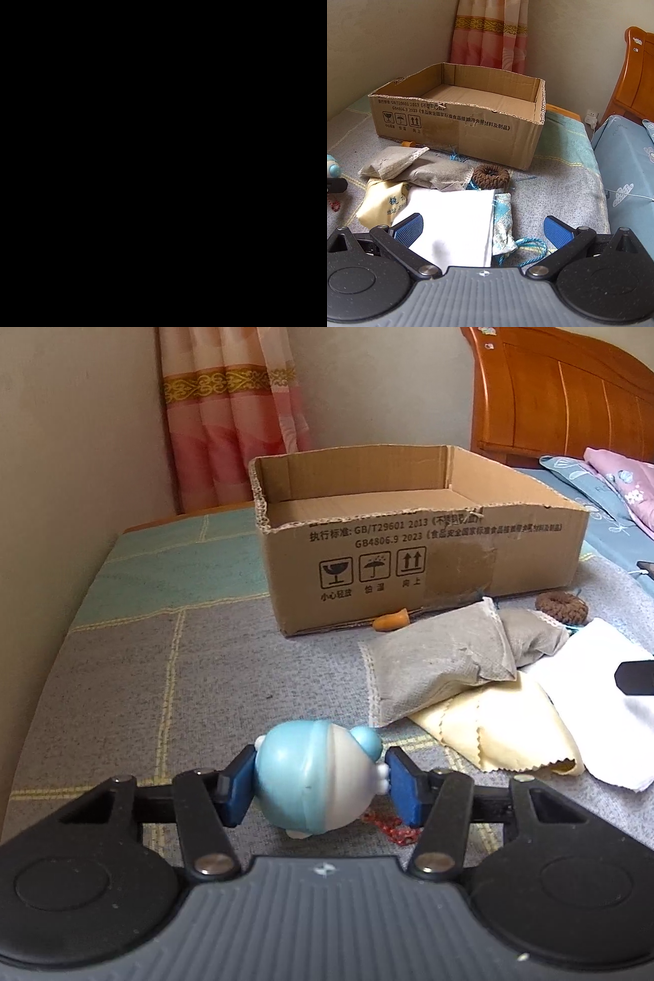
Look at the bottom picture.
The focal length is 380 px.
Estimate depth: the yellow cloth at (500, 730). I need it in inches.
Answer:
6.3 inches
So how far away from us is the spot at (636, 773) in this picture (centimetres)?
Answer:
13.8 centimetres
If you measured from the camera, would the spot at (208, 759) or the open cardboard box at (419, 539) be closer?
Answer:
the spot at (208, 759)
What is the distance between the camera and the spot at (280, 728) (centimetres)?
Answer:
13.3 centimetres
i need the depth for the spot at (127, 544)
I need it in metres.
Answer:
0.391 metres
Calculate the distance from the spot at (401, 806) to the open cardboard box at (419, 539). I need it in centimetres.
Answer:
16.1 centimetres
